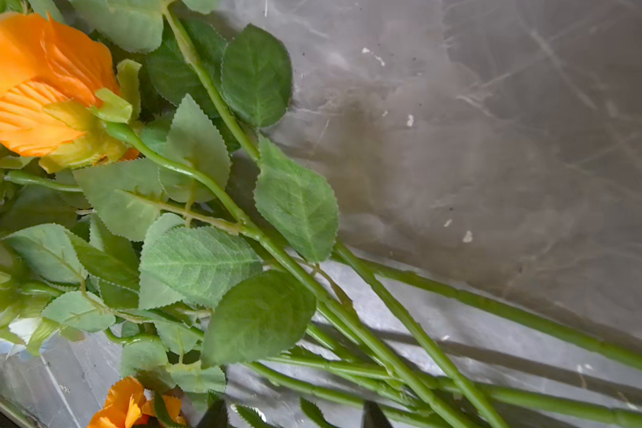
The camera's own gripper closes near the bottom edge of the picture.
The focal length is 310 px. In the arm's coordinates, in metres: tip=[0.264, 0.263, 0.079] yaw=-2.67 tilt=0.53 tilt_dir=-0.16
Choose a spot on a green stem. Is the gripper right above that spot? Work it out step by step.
Green stem: pixel (498, 310)
Spot straight below the gripper: (346, 332)
Gap right in the image ~ 0.061 m
Gap up in the image ~ 0.021 m
Image right, in the arm's axes = (cos(yaw), sin(yaw)) = (cos(-2.67), sin(-2.67)) = (-0.891, -0.454)
Image up, in the arm's axes = (-sin(yaw), cos(yaw)) = (0.454, -0.891)
Move = gap right * image right + gap up * image up = 0.061 * (-0.891, -0.454) + 0.021 * (0.454, -0.891) = (-0.045, -0.046) m
Goal = tip + move = (0.264, 0.263) + (-0.045, -0.046) = (0.219, 0.217) m
Length of the move = sqrt((-0.045)**2 + (-0.046)**2) = 0.064 m
Lined up (within 0.02 m)? 0.064 >= 0.02, so no
